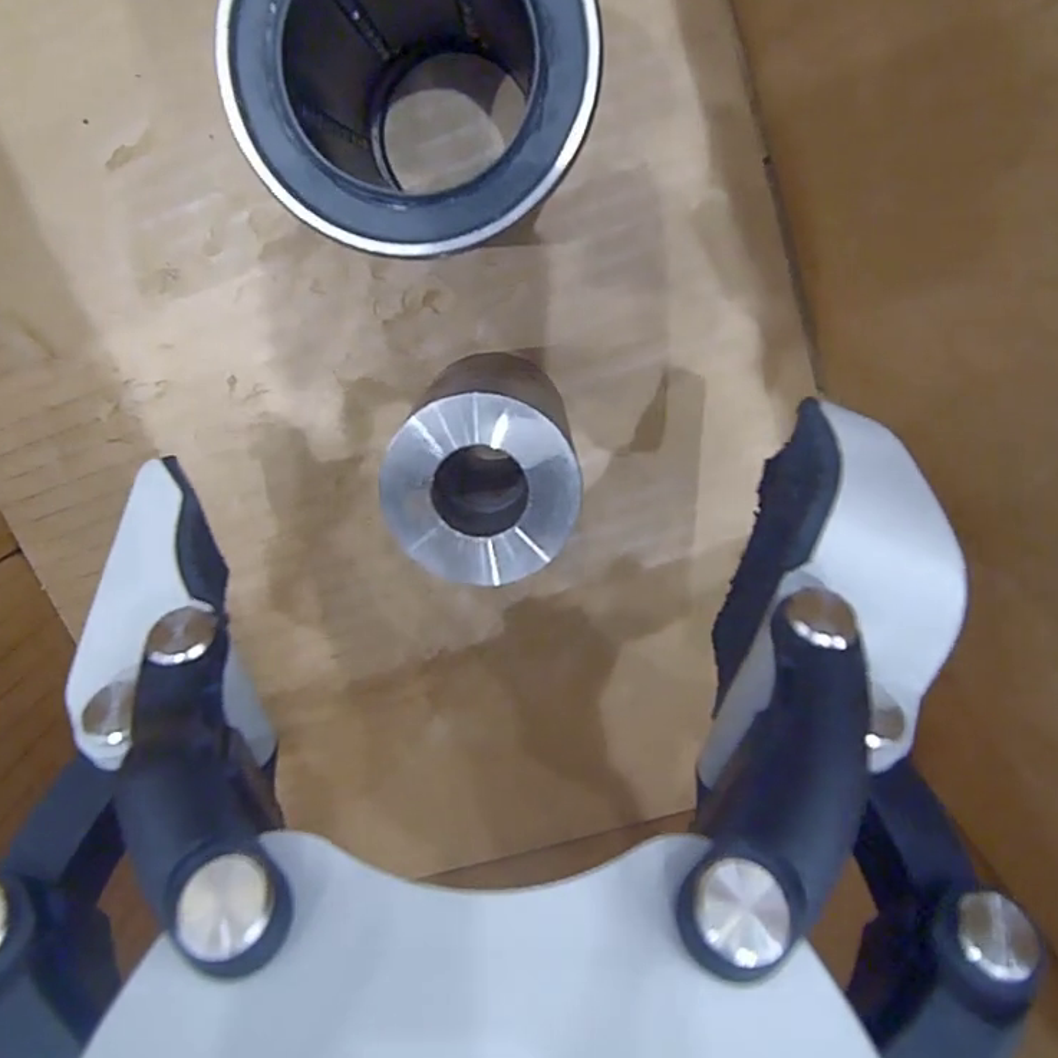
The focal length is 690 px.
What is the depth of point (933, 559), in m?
0.081
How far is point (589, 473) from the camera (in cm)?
17.6
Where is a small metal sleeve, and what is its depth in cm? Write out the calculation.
Location: (484, 488)
Edge pixels: (381, 500), (572, 447)
Apparent size = √((572 − 381)² + (500 − 447)²) = 198 px
Real size ≈ 3.7 cm
Depth = focal length × real size / apparent size = 690 × 3.7 / 198 = 12.9 cm
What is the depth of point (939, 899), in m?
0.071
